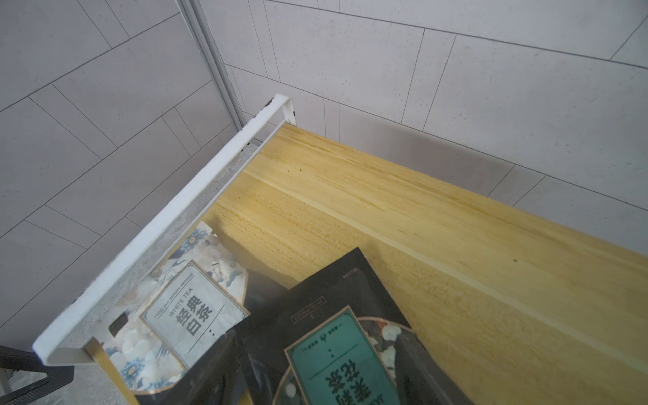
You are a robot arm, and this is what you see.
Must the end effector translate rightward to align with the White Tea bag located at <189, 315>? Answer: no
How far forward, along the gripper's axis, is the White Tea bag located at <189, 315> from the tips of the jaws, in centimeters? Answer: 2.4 cm.
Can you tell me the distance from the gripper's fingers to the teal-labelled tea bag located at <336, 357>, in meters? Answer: The fingertips are 0.015 m from the teal-labelled tea bag located at <336, 357>.
